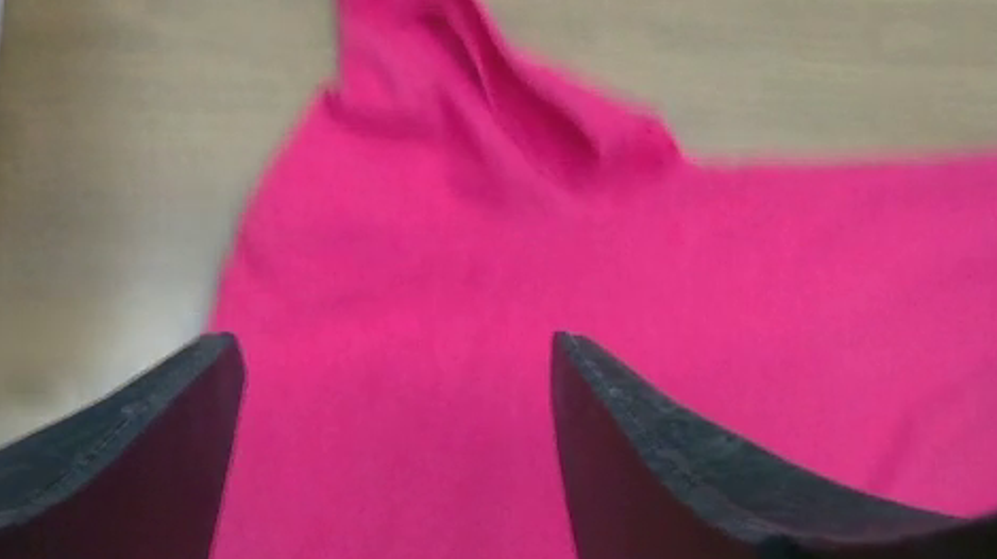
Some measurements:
**Advance the TCP 80 mm along its approach direction: would it remain short of the cloth at x=885, y=322?
1. No
2. Yes**
2

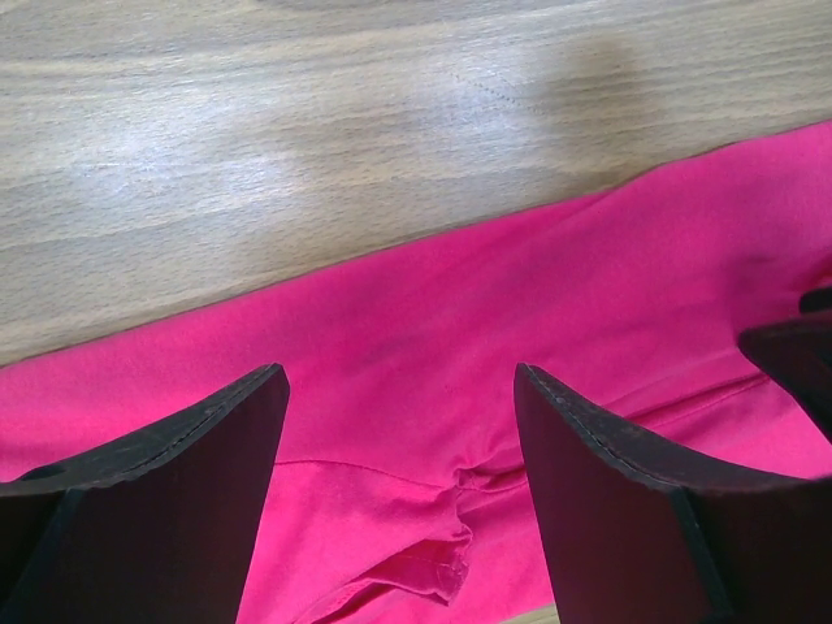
**Advance the TCP 100 mm along its approach direction: would it remain short of the red cloth at x=625, y=291?
1. No
2. Yes**
1

